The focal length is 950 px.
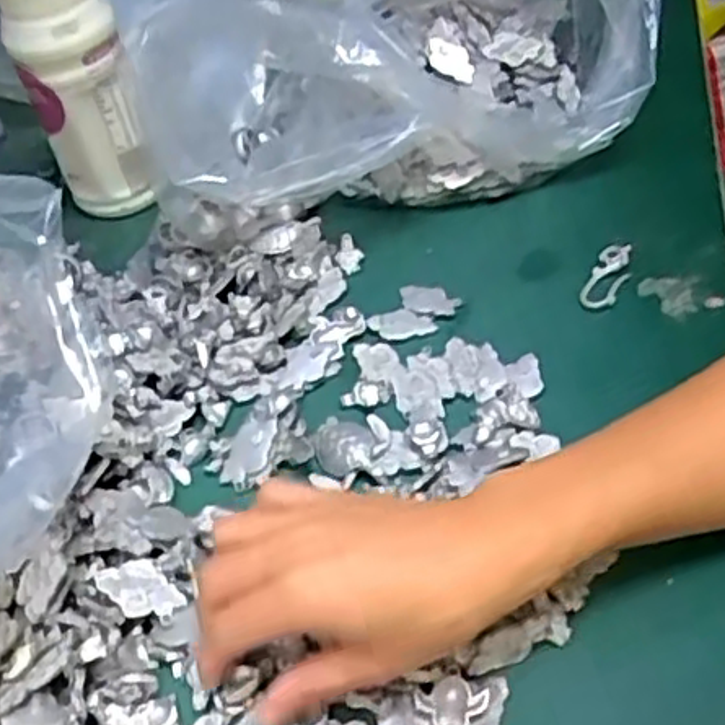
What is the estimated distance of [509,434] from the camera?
1.538ft

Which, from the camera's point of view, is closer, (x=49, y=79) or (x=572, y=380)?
(x=572, y=380)

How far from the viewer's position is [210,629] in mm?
375

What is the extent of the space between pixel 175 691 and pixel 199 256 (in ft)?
0.883

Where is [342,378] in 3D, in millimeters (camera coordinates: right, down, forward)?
(-10, 9, 517)

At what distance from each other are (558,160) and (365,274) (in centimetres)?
14.8

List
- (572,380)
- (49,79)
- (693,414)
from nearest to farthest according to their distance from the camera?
(693,414), (572,380), (49,79)

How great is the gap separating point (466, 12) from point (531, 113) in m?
0.105

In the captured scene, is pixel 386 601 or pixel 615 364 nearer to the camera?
pixel 386 601

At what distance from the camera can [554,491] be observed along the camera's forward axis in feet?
1.208

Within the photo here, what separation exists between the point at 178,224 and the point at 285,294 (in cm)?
8.9

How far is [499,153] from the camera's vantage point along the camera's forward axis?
586mm

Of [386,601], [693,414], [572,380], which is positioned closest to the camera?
[386,601]

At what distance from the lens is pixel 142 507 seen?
1.494 ft

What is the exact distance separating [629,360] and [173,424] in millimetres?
246

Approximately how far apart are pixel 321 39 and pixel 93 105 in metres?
0.158

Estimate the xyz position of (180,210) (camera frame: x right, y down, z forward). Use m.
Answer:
(-0.112, -0.094, 0.583)

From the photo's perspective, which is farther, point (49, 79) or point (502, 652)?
point (49, 79)

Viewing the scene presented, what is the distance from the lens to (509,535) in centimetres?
35.8

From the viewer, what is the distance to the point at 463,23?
0.662 metres

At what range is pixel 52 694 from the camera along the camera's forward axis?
1.260ft

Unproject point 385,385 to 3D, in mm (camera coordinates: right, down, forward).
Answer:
(12, 12, 509)

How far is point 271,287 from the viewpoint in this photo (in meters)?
0.556
